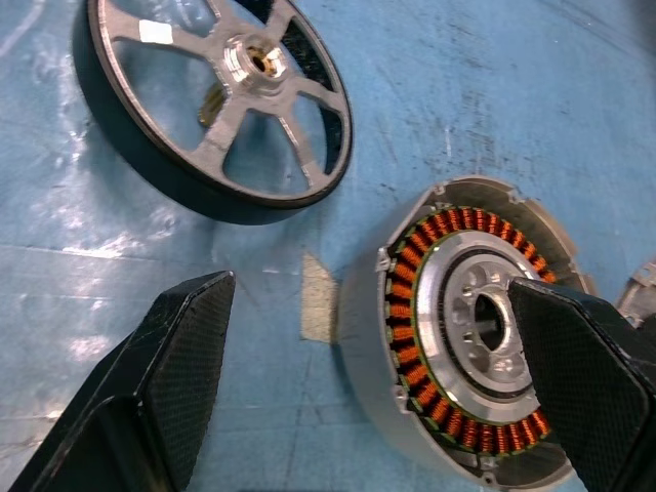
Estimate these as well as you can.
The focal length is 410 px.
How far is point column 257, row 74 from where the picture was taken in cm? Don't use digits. Twelve centimetres.
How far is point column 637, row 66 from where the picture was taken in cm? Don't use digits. Thirty-five centimetres.
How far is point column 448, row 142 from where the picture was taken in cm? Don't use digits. Twenty centimetres.
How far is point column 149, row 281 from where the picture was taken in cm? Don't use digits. Twelve centimetres.
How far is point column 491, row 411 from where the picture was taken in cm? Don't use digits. Thirteen centimetres.
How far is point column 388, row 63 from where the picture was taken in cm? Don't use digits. Twenty centimetres.
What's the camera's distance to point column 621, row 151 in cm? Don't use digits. Twenty-nine centimetres.
